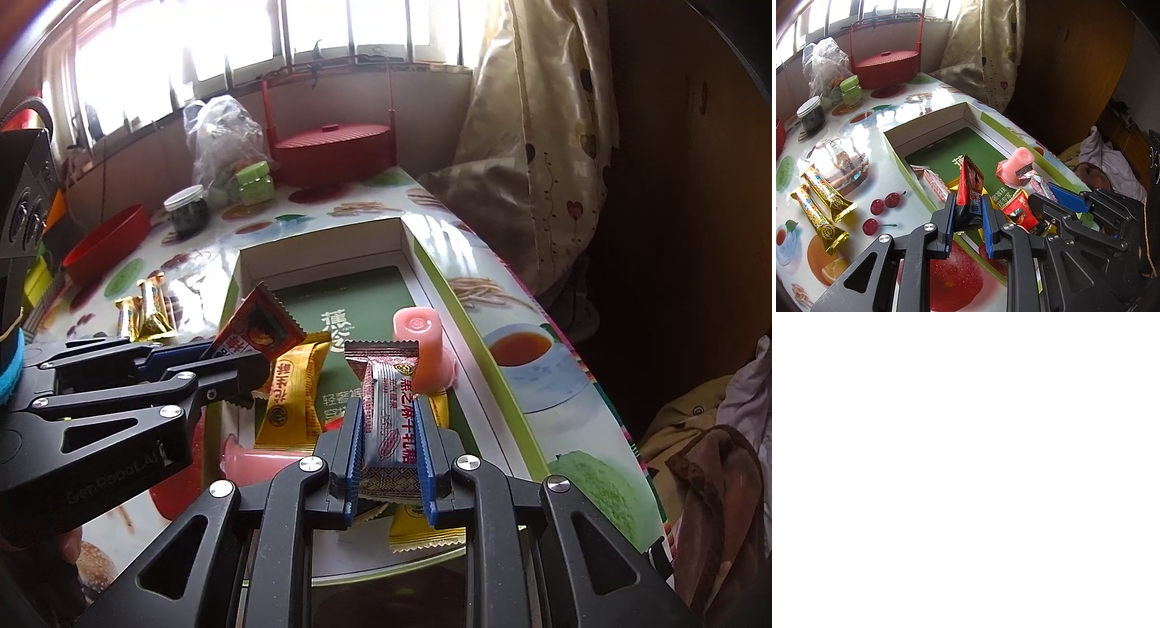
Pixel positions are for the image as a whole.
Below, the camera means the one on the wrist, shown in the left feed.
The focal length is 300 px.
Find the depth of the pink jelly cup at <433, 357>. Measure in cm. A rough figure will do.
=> I'd estimate 15 centimeters.
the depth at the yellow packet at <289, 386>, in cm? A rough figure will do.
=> I'd estimate 15 centimeters.
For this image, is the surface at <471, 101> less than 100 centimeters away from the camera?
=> Yes.
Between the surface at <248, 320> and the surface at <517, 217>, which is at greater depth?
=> The farther one is the surface at <517, 217>.
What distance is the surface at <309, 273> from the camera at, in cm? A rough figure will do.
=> Close to 25 centimeters.
